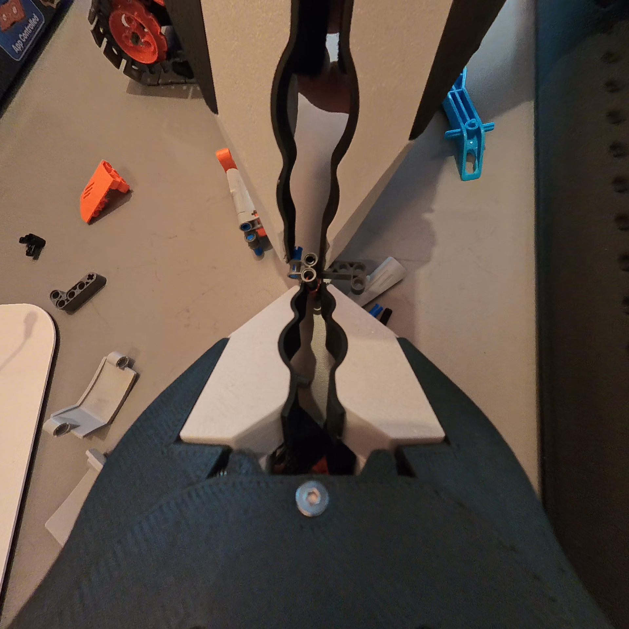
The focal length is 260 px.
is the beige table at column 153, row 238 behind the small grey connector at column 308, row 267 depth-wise Yes.
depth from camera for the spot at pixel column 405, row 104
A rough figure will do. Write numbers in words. Eight centimetres.
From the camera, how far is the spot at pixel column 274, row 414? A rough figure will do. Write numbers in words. Seven centimetres.
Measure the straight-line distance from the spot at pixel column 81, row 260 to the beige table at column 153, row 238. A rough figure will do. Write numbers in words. Five centimetres.
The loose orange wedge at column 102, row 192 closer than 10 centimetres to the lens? No.
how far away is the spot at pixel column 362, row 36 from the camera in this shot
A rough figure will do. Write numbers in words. Seven centimetres.
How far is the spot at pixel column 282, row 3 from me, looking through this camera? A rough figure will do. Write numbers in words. Seven centimetres.
